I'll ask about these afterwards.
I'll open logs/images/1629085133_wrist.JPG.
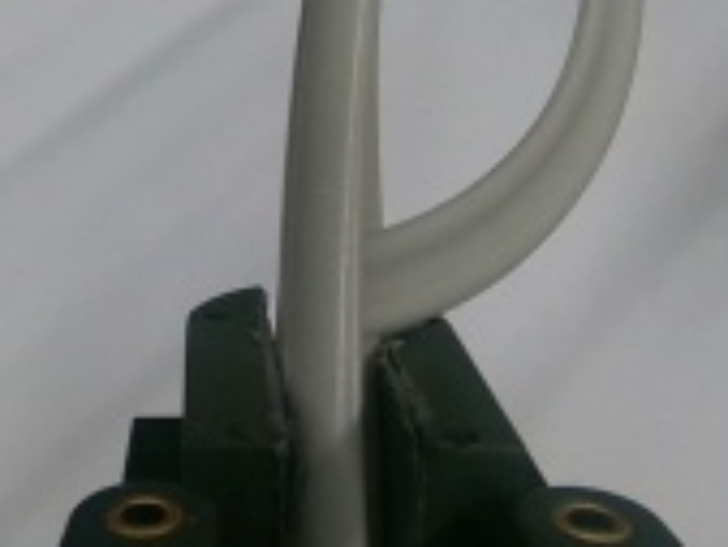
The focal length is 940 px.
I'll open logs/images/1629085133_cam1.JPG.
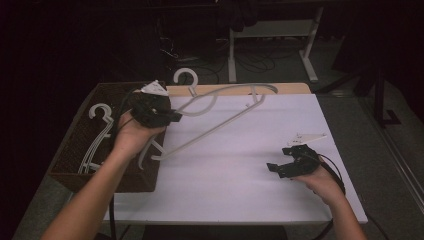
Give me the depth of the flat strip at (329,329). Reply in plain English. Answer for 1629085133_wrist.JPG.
About 90 mm from the camera.
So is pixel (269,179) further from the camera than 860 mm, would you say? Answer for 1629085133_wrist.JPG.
no
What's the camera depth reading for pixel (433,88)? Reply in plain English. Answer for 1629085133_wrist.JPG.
That's 397 mm.
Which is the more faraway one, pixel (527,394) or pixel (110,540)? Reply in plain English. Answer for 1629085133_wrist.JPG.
That's pixel (527,394).
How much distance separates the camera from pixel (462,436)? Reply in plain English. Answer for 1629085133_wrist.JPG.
81 mm from the camera.
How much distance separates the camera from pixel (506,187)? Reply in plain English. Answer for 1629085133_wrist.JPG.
Pixel (506,187) sits about 101 mm away.
